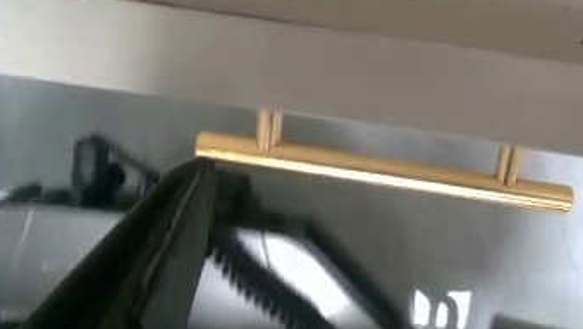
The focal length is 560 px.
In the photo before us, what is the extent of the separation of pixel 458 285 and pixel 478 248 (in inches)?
2.16

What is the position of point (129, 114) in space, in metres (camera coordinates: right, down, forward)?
(-0.176, -0.055, 0.674)

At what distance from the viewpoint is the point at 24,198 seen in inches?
18.91

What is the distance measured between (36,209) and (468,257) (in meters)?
0.467

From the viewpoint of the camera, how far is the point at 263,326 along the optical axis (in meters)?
0.453

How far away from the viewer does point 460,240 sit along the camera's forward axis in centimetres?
67.2

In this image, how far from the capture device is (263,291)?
425 mm

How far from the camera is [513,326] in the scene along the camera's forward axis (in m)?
0.684

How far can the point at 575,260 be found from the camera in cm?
65.2

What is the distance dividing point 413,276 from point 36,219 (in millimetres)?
425

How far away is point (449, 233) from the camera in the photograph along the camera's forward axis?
26.49 inches

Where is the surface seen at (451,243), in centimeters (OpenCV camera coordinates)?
(19.7, 9.7, 67.6)

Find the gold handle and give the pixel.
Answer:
[386,171]

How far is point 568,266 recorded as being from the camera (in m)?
0.655

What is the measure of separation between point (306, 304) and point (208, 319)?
8.3cm
